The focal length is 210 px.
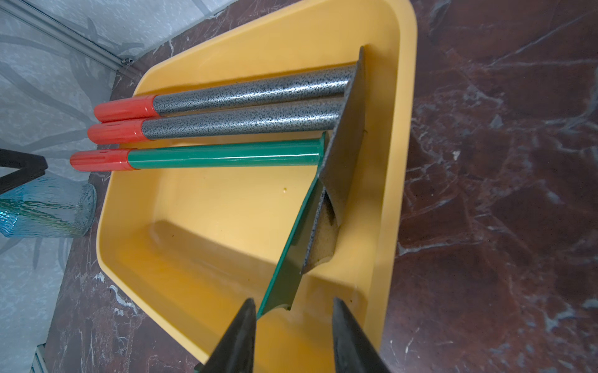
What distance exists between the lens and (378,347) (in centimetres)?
9.4

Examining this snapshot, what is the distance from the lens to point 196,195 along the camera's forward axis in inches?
11.45

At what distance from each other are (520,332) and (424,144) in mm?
120

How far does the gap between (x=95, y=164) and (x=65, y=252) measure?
0.502 meters

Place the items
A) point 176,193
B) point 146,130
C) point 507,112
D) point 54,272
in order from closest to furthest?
point 507,112 < point 146,130 < point 176,193 < point 54,272

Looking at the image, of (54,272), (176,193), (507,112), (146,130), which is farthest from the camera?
(54,272)

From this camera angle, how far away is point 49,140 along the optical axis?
52.1 centimetres

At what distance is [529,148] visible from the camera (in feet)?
0.433

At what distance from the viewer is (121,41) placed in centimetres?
53.1

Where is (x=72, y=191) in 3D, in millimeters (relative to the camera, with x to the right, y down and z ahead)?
(-493, 7, 472)

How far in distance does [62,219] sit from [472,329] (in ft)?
2.258

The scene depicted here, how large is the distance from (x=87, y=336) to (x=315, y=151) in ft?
1.800

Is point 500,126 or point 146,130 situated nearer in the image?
point 500,126

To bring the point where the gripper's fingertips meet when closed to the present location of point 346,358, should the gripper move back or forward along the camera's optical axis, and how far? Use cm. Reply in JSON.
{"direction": "back", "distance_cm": 2.3}

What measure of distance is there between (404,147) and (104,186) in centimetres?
61.6

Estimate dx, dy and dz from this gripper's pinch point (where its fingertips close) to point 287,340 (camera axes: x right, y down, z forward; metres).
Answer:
(-0.004, 0.060, 0.068)

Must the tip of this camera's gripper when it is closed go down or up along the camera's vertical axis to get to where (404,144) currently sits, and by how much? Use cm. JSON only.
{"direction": "up", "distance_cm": 7.0}

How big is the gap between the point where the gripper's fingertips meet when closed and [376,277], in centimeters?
4.0

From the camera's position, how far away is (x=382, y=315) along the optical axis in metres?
0.095

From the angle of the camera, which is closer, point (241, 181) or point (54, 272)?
point (241, 181)

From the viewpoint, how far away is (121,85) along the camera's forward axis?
0.544 metres

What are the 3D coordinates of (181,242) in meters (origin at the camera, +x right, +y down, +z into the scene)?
(-0.153, 0.070, 0.291)

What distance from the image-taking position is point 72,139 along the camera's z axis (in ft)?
1.813

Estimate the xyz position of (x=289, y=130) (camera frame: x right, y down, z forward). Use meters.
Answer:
(-0.002, -0.045, 0.177)

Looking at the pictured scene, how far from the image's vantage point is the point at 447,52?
165mm

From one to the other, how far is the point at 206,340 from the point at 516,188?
23.1 cm

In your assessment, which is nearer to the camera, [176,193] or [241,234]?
[241,234]
